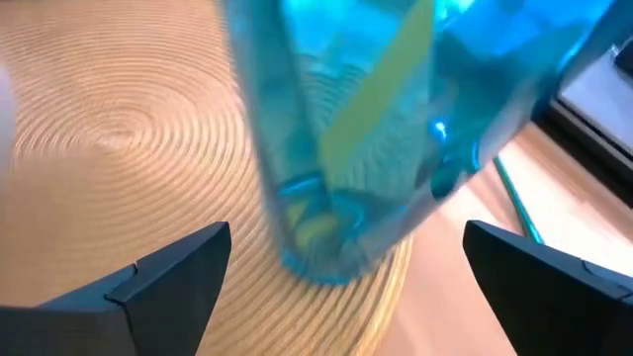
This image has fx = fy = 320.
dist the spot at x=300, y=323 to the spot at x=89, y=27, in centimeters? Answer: About 28.4 cm.
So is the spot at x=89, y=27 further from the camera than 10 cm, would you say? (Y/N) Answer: Y.
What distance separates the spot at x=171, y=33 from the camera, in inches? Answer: About 10.6 in.
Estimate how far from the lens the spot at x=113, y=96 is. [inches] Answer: About 8.6 in.
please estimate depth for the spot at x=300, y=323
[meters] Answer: About 0.148 m.
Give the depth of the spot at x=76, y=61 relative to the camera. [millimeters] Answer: About 232 mm.
